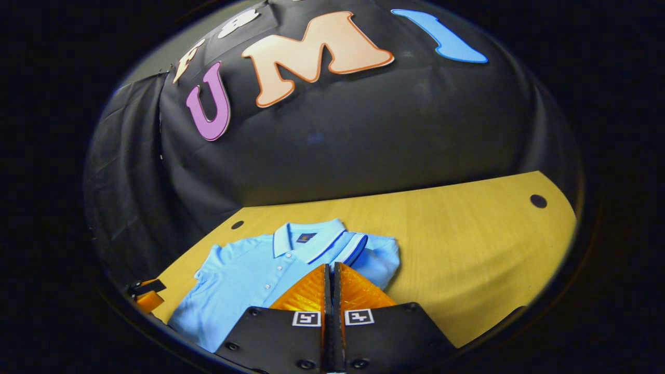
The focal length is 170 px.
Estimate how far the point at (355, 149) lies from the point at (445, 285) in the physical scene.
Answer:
About 343 mm.
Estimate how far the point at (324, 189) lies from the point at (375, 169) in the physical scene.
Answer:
About 150 mm.
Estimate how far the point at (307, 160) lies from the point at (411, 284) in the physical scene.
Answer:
About 371 mm.
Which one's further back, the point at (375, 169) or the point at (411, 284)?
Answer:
The point at (375, 169).
